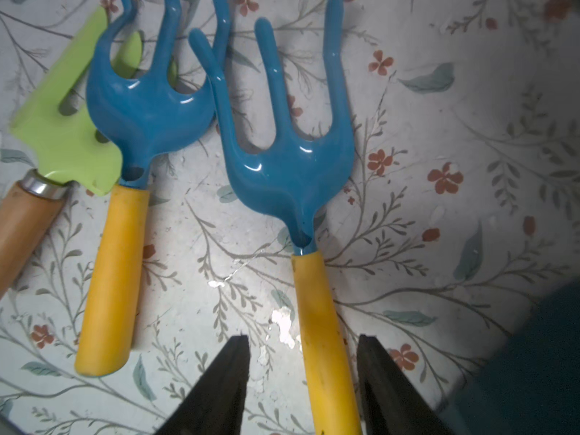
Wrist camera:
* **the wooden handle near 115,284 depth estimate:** 13.4cm
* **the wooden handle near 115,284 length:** 10.0cm
